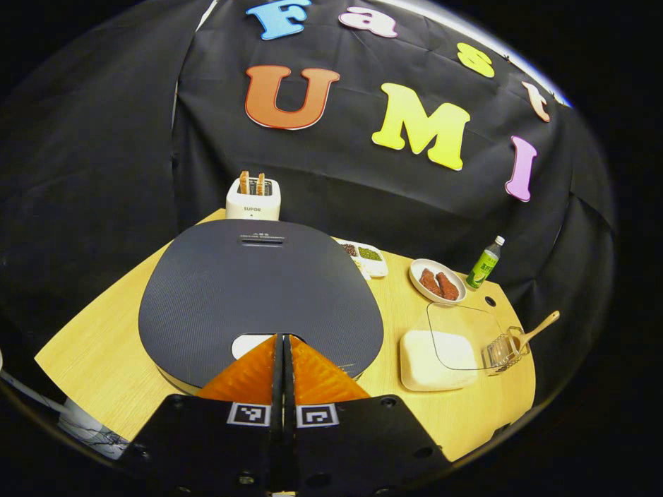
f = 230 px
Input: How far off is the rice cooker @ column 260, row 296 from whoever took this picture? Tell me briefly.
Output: About 154 mm from the camera.
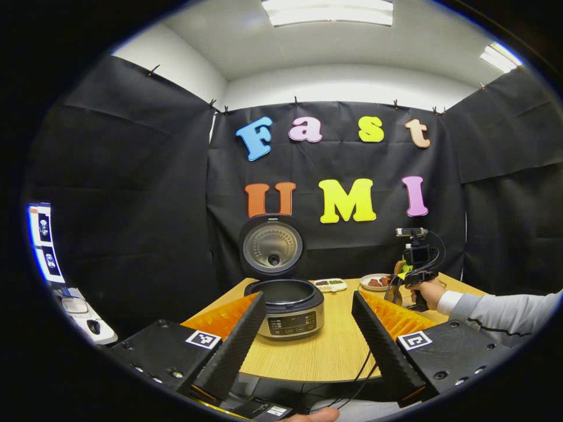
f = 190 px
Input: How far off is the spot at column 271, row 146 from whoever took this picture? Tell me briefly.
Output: About 1166 mm from the camera.
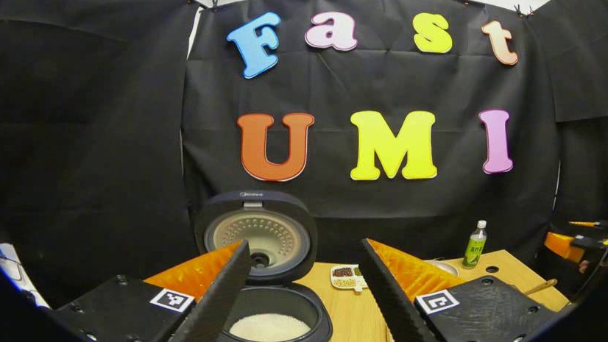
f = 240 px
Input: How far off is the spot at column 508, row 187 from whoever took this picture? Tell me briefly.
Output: About 721 mm from the camera.
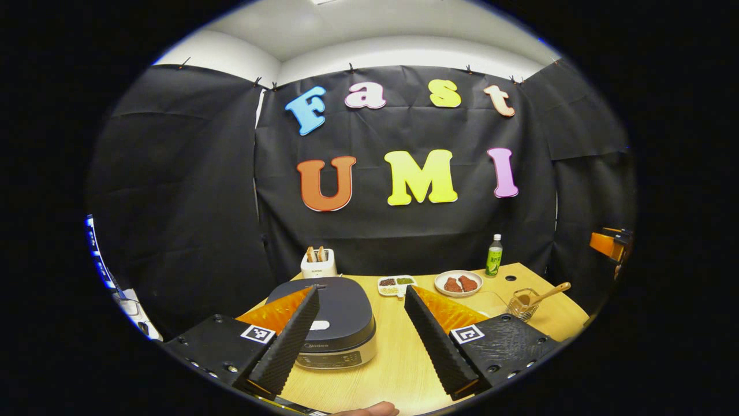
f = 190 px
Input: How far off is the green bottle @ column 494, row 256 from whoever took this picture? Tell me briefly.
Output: About 590 mm from the camera.
